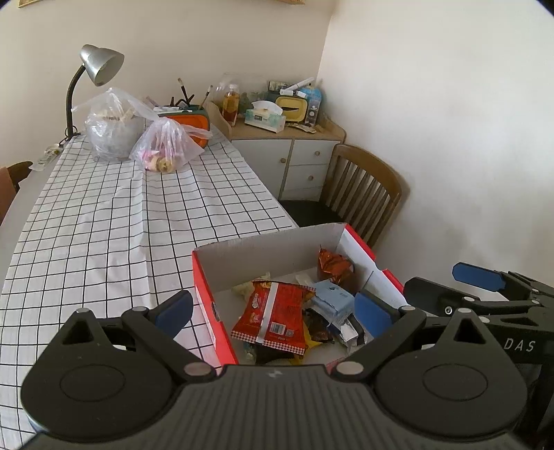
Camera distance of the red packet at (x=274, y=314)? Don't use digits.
thirty-four centimetres
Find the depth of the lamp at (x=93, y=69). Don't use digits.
fifty-six centimetres
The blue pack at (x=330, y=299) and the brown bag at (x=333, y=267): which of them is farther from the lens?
the brown bag
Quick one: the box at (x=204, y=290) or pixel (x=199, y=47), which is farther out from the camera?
pixel (x=199, y=47)
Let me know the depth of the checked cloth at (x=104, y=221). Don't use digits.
fifty centimetres
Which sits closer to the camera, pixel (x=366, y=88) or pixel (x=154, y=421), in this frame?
pixel (x=154, y=421)
